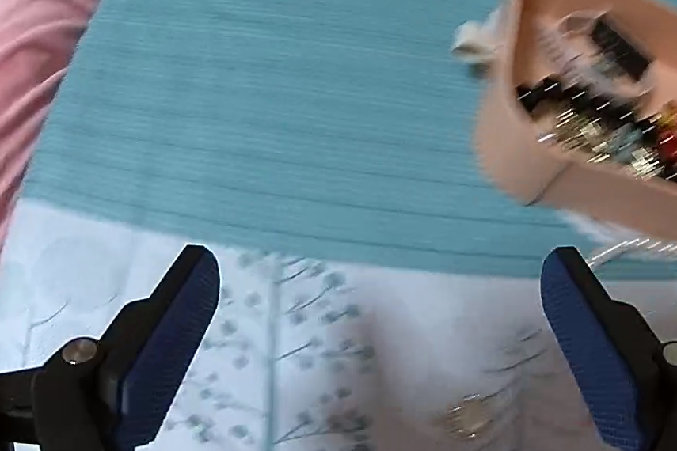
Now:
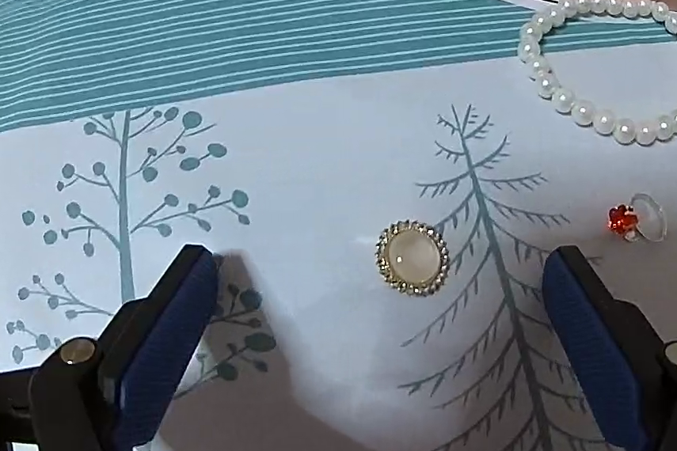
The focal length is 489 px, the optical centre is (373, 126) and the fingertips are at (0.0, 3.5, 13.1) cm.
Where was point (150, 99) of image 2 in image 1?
[298, 248]
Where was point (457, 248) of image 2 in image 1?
[497, 412]
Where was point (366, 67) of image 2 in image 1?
[469, 270]
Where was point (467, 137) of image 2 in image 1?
[524, 340]
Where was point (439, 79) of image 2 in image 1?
[517, 291]
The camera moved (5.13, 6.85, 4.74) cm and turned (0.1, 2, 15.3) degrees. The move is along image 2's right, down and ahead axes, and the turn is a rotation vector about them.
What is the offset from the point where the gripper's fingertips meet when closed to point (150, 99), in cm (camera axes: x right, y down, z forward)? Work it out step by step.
Match in image 1: (298, 248)
Lens distortion: large, but it has little effect on this depth
Corrected for the turn = (298, 248) rotated by (-0.1, -2, -15.3) degrees = (316, 267)
Parallax in y = 267 - 99 = 168 px
Pixels from centre = 267 - 126 = 141 px
Depth = (focal length * move down - pixels from centre * move ahead) / parallax = (489 * 6.85 - 141 * 4.74) / 168 = (3349.65 - 668.34) / 168 = 2681.31 / 168 = 16.0 cm
Right of the camera: about -7.9 cm
Down from the camera: about -1.0 cm
From the fingertips = (right, down, depth) - fingertips = (-7.9, -1.0, 16.0) - (0.0, 3.5, 13.1) = (-7.9, -4.5, 2.9) cm
Between the fingers? no
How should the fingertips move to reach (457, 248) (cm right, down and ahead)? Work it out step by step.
Match in image 1: (497, 412)
Lens distortion: too large to triangulate
Depth by eye: about 12.3 cm
Right of the camera: about 2.2 cm
Down from the camera: about 3.2 cm
From the fingertips = (right, down, depth) - fingertips = (2.2, 3.2, 12.3) - (0.0, 3.5, 13.1) = (2.2, -0.3, -0.8) cm
Between the fingers? maybe
